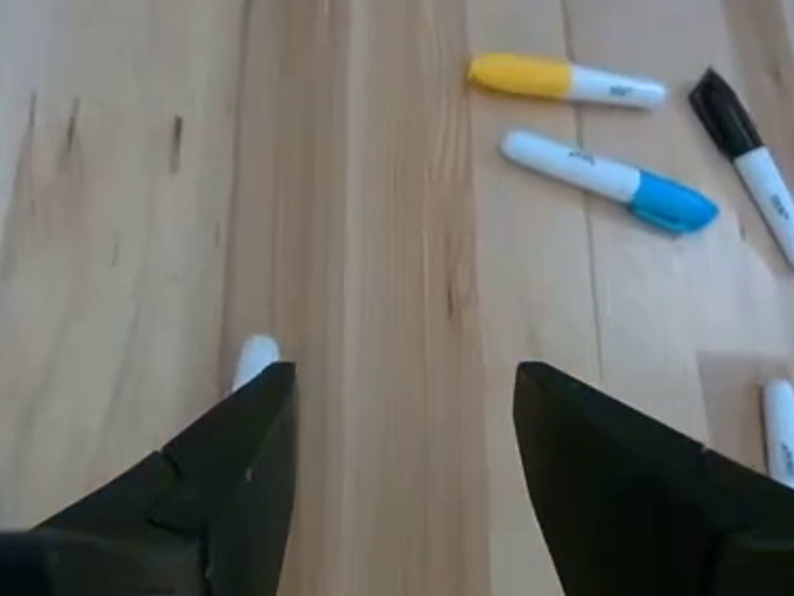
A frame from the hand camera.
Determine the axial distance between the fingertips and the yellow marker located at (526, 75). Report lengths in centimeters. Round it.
15
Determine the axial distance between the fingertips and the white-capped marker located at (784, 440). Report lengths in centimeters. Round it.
10
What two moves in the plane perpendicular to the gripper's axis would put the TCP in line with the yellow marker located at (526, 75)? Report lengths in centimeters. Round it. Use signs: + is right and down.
5, -4
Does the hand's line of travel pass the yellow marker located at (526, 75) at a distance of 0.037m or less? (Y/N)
N
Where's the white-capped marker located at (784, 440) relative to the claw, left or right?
right
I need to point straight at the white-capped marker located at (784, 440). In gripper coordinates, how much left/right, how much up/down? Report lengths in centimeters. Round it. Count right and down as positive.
14, 7
